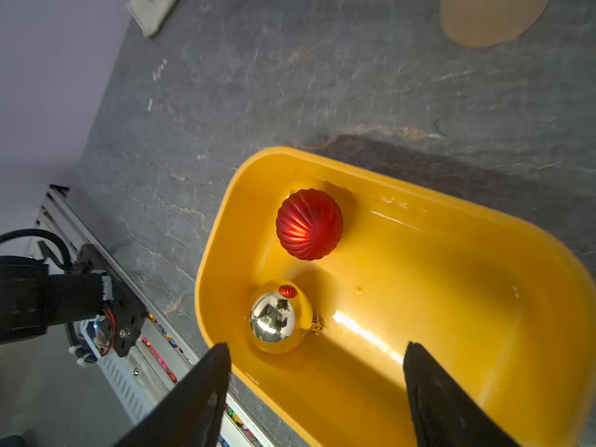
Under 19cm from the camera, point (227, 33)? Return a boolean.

False

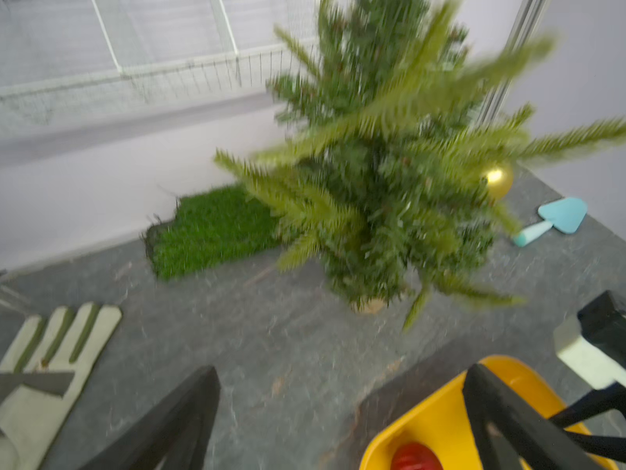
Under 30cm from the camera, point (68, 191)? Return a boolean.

False

